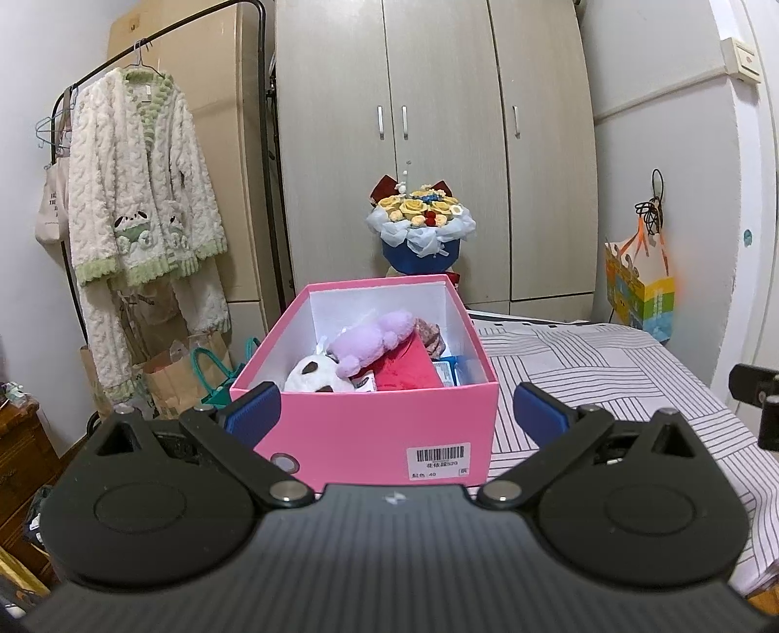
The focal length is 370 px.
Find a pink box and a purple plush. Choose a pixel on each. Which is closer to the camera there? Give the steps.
Pink box: at (342, 438), depth ≈ 26.0 cm
Purple plush: at (363, 344), depth ≈ 39.3 cm
Compare the depths: 26.0 < 39.3
Closer: pink box
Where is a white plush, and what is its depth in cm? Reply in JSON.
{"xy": [315, 374], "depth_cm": 35.6}
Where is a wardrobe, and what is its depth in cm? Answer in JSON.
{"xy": [472, 95], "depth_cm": 98.4}
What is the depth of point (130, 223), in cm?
76.8
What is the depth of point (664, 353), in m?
0.465
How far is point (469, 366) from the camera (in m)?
0.356
